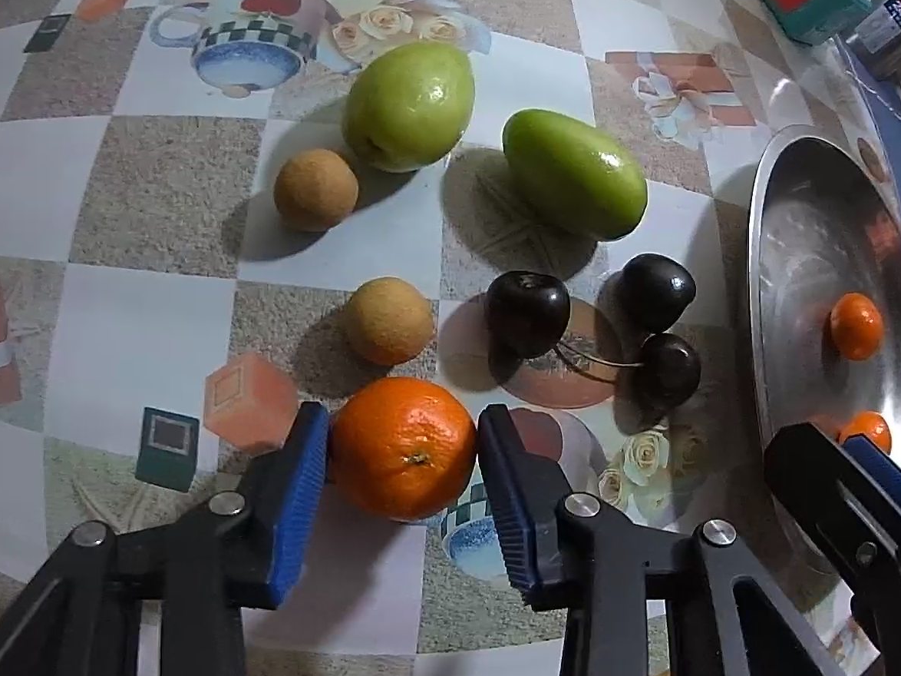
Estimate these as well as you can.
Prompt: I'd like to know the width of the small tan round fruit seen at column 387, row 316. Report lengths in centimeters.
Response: 2.5 cm.

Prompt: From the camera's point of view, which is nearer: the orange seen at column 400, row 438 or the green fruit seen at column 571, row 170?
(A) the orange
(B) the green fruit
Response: A

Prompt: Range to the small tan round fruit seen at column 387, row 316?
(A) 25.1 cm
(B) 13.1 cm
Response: B

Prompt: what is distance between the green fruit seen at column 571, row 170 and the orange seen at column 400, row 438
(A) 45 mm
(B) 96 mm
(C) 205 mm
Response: B

